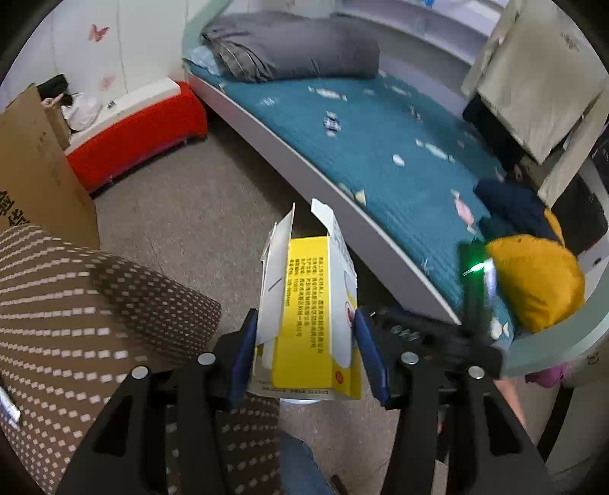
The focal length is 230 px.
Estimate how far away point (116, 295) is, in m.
0.125
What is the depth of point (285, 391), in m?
0.082
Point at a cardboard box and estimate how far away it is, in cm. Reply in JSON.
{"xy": [307, 355], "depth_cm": 8.6}
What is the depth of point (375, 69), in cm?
100.3
